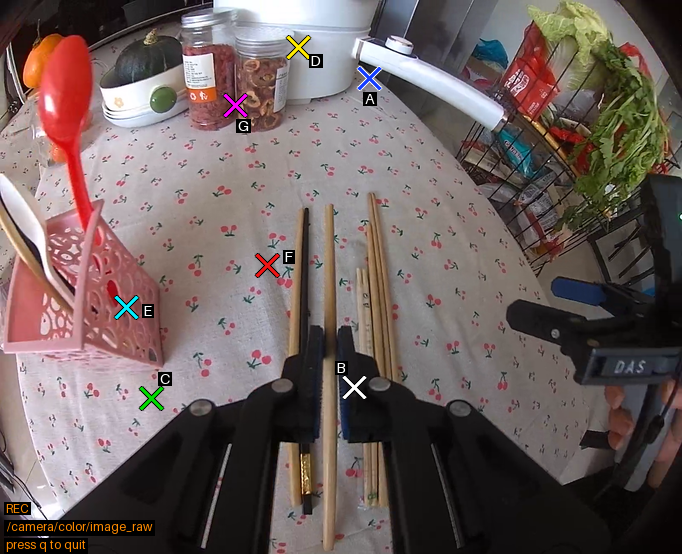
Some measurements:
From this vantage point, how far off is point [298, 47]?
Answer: 8.3 inches
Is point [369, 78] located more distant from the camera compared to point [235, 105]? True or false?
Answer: True
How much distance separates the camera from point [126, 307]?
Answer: 4.6 inches
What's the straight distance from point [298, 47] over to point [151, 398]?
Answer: 14.0 inches
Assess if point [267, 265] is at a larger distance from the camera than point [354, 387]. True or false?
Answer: True
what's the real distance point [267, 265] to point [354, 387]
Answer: 5.6 inches
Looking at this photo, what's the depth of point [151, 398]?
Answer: 5.4 inches
